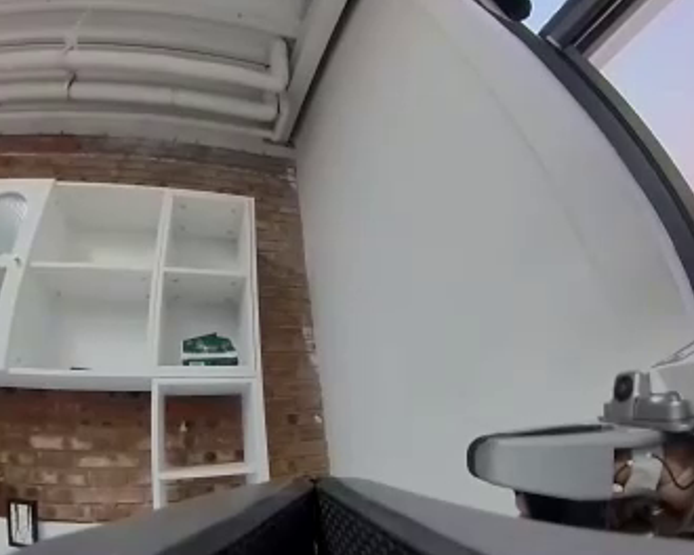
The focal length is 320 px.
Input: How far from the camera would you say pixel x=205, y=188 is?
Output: 1.48 metres
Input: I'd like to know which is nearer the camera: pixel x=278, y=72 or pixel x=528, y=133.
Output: pixel x=528, y=133
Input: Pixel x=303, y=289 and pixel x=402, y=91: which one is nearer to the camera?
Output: pixel x=402, y=91
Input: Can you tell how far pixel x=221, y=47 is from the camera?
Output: 1.49 metres
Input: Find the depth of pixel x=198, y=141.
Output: 1.61 metres
